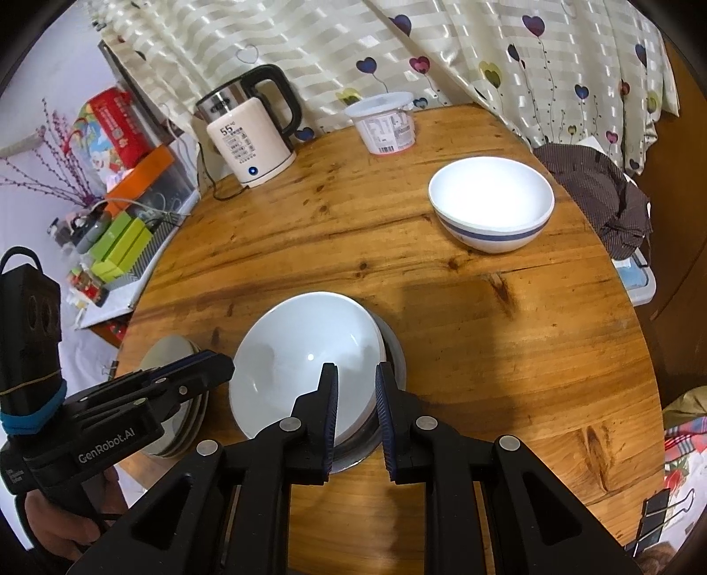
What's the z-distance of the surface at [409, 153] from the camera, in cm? 38.7
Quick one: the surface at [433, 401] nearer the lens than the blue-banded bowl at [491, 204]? Yes
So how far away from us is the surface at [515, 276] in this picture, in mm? 207
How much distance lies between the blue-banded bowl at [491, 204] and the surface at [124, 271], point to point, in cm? 78.5
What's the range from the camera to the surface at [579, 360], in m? 0.148
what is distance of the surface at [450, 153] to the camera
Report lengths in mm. 352
